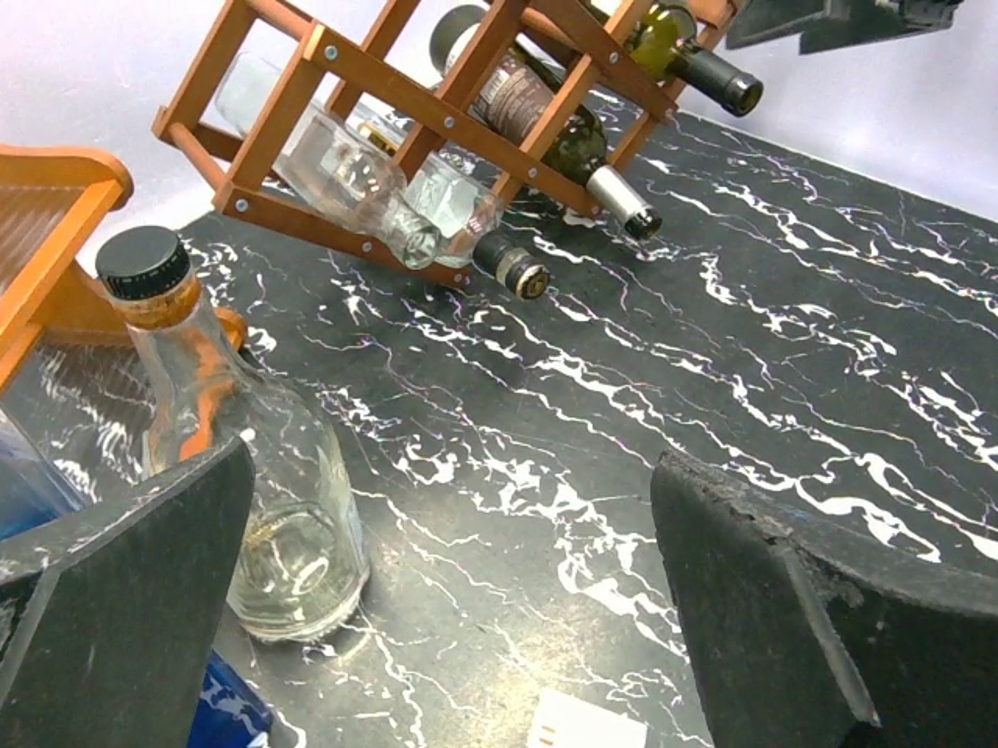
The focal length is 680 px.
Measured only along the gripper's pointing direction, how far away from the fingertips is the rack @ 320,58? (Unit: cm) 30.5 cm.
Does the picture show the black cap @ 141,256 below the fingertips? No.
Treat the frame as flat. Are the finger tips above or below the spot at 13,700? Above.
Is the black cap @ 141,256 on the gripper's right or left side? Left.
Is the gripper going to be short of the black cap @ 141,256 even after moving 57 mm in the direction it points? Yes.
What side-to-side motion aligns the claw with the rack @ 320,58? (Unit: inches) Left: 3.0 in.
